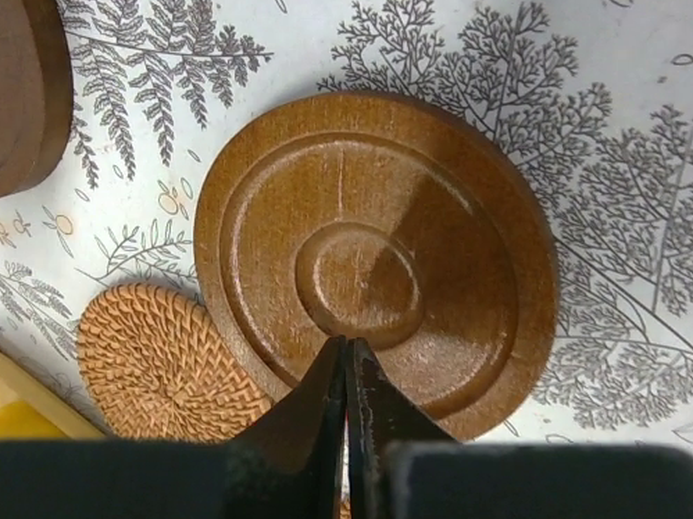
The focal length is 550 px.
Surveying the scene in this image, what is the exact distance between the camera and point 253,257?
16.6 centimetres

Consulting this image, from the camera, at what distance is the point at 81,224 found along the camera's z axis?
206mm

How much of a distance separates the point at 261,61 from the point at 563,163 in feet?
0.274

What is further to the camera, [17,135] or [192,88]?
[17,135]

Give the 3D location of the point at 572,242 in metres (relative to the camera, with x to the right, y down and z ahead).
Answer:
(0.056, -0.004, 0.134)

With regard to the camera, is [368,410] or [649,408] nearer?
[368,410]

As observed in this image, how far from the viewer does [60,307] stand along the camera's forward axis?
232mm

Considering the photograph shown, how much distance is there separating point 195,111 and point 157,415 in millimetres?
128

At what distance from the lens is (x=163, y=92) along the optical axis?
16.7cm

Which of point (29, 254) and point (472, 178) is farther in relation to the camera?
point (29, 254)

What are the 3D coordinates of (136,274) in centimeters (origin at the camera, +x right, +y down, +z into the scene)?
(-7.9, 0.6, 20.4)

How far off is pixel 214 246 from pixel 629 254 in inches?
4.55

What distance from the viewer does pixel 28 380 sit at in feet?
0.831

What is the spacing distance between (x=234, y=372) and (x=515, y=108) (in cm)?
12.6

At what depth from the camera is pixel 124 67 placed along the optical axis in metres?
0.170

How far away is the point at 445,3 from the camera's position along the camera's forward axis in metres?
0.126

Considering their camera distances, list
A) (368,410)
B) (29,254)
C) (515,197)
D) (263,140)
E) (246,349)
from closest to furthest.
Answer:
1. (368,410)
2. (515,197)
3. (263,140)
4. (246,349)
5. (29,254)

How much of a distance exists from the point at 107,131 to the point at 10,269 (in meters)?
0.098

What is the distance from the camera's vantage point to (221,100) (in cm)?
16.0

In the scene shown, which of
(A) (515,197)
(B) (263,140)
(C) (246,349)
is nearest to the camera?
(A) (515,197)

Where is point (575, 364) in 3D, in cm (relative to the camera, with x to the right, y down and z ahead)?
(6.2, 2.9, 14.6)

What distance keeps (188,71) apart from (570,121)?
10.7 centimetres

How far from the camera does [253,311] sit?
174mm
